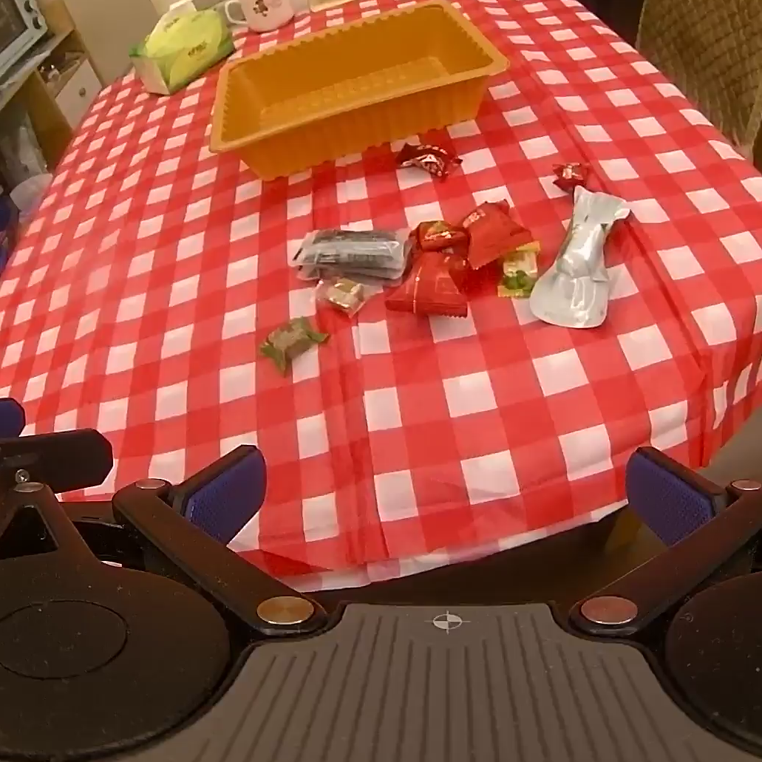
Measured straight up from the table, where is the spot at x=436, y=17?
Its height is 5.0 centimetres.

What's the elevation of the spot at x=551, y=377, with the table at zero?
It's 0.0 centimetres up.

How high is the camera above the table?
It's 29.1 centimetres up.

